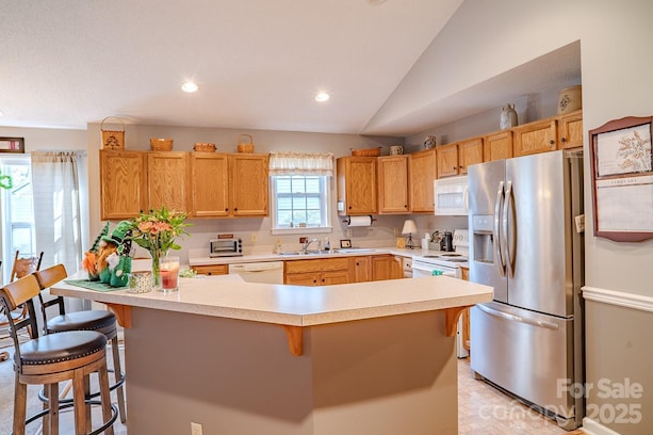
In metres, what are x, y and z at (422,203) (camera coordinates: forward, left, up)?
(4.92, -1.22, 0.18)

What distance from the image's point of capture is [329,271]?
488 cm

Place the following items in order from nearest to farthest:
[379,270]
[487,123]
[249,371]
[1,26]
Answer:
1. [249,371]
2. [1,26]
3. [487,123]
4. [379,270]

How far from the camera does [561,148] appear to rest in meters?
3.02

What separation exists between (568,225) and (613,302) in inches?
21.2

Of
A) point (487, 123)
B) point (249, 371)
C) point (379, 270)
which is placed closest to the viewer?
point (249, 371)

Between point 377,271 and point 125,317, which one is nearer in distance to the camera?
point 125,317

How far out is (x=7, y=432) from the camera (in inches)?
106

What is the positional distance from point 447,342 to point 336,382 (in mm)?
618

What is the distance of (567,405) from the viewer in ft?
8.63

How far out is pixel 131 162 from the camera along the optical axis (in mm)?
4378

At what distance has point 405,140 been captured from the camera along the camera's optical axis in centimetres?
580

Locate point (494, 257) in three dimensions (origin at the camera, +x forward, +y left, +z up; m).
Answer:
(3.14, -1.36, -0.32)

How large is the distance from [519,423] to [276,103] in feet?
12.6

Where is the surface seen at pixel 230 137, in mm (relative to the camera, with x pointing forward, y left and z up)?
(5052, 1253, 1051)

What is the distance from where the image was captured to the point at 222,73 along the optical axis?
12.7 feet

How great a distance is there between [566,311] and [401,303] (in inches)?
67.4

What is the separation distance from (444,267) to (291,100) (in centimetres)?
253

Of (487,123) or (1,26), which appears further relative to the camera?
(487,123)

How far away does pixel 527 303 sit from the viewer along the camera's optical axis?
2.86 m

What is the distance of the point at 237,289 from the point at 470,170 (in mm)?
2471

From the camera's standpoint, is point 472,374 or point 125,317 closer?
point 125,317

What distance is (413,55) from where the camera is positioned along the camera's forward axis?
3999mm
